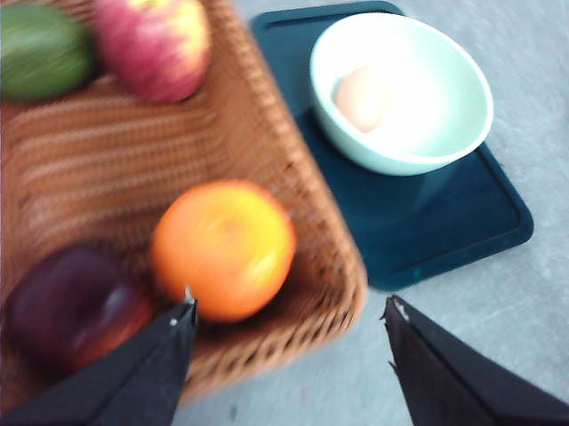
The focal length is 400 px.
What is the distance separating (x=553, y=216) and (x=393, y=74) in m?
0.185

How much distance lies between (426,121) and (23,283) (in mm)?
303

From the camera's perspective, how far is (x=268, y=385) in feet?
0.794

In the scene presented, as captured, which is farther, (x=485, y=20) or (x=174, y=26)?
(x=485, y=20)

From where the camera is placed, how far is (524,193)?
0.355 meters

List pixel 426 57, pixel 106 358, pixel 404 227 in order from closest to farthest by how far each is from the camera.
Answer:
1. pixel 106 358
2. pixel 404 227
3. pixel 426 57

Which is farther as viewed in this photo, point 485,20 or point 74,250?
point 485,20

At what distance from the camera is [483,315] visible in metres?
0.294

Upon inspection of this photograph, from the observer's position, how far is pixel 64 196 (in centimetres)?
25.6

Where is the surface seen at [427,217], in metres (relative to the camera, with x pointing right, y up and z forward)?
(0.103, -0.004, 0.318)

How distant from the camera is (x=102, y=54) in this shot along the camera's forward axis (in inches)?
10.25

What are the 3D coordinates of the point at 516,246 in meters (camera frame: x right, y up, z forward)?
(0.173, -0.027, 0.320)

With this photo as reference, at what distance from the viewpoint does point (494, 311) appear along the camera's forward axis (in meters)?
0.298

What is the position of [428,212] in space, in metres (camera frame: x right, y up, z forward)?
(0.105, 0.000, 0.321)

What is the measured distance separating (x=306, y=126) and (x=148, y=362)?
0.267 metres

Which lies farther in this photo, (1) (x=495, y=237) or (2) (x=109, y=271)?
(1) (x=495, y=237)

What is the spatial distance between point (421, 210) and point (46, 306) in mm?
257

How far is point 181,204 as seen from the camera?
217 millimetres

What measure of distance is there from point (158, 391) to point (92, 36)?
257 millimetres

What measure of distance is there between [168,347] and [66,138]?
22.8cm

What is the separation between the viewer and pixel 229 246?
0.664 ft

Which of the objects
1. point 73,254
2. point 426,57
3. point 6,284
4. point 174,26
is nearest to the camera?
point 73,254

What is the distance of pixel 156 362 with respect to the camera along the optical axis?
9.4 cm
